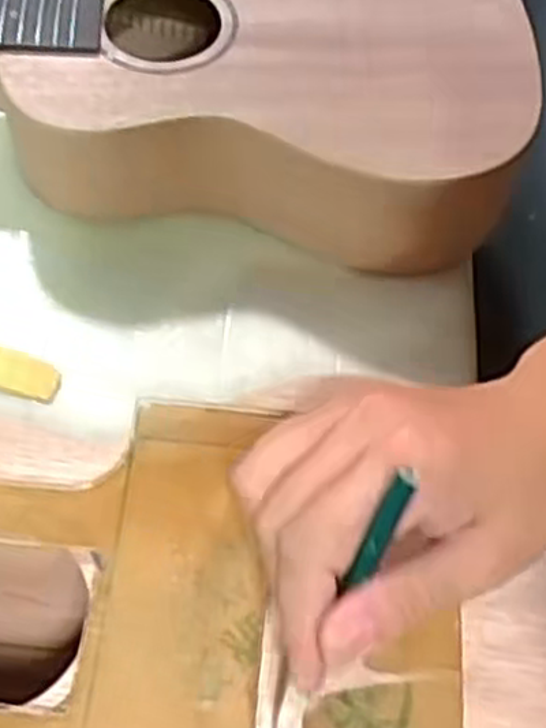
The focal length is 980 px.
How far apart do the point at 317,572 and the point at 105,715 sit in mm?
91

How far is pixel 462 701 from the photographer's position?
0.33m

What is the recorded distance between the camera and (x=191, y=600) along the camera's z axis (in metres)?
0.33

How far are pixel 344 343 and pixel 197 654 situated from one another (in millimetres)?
197

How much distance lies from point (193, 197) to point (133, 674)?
24.6cm

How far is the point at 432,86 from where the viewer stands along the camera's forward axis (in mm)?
472

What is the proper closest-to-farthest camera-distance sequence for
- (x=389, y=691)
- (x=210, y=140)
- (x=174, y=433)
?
(x=389, y=691)
(x=174, y=433)
(x=210, y=140)

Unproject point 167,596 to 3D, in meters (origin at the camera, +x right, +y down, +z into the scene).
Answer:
(-0.035, 0.077, 0.334)

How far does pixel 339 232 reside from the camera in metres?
0.48

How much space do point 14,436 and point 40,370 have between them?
3.78 inches

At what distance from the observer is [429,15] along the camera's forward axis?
0.49 meters

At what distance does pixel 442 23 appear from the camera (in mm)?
490

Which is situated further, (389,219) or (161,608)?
(389,219)

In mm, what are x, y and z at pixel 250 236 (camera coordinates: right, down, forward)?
(-12, -66, 502)

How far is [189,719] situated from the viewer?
1.038ft

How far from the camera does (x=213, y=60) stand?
0.47 m

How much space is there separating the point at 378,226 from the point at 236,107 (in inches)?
3.49

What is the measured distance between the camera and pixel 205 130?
0.46 metres

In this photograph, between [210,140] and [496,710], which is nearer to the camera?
[496,710]

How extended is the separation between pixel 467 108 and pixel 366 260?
0.289 feet

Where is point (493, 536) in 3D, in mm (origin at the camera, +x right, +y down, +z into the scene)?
(63, 48, 288)

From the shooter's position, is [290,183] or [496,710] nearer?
[496,710]

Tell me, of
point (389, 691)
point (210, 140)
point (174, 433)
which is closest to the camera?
point (389, 691)
